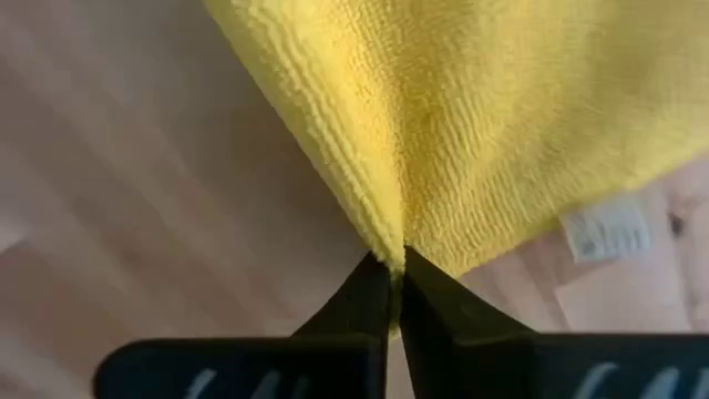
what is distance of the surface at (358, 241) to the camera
~0.121 m
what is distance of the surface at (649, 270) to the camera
~0.138 m
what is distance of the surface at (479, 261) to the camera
~0.123 m
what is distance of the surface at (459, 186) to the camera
~0.110 m
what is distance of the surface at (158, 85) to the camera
~0.095 m
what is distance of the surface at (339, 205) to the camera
~0.114 m
